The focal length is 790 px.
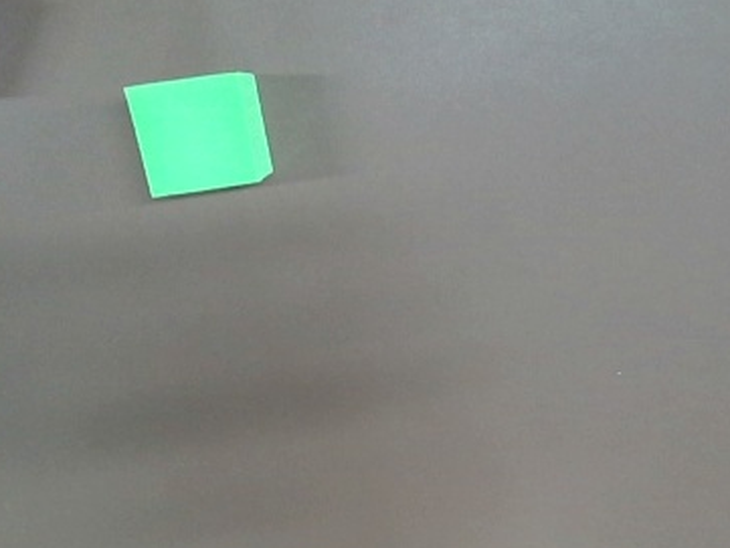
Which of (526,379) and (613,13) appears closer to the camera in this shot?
(613,13)

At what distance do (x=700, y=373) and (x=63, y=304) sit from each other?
1.432 ft

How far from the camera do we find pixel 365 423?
0.55 meters

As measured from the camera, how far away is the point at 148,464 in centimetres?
55.7

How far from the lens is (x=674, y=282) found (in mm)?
520

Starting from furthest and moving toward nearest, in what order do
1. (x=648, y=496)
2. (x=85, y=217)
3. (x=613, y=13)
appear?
1. (x=648, y=496)
2. (x=85, y=217)
3. (x=613, y=13)

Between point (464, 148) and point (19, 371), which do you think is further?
point (19, 371)

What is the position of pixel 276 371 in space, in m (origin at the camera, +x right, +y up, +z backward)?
(-0.059, -0.067, -0.540)

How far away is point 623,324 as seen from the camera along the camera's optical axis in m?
0.53

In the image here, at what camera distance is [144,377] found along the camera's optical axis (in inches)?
21.36

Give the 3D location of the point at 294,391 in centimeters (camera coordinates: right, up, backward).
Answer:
(-4.8, -8.1, -54.3)

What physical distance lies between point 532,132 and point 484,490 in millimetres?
256

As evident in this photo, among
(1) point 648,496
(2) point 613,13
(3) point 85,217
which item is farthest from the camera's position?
(1) point 648,496

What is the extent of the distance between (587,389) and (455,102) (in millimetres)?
217

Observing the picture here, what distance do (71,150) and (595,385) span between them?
1.228 ft

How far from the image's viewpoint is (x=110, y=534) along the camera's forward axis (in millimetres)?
569

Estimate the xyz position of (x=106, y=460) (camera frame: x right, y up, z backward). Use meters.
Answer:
(-0.178, -0.130, -0.557)

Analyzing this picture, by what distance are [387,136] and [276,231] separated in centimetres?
9.4

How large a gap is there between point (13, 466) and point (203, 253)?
0.667ft

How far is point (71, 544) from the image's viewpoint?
57.1 centimetres

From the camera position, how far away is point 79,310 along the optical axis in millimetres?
534

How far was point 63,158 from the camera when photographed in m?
0.51

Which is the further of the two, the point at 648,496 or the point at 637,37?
the point at 648,496
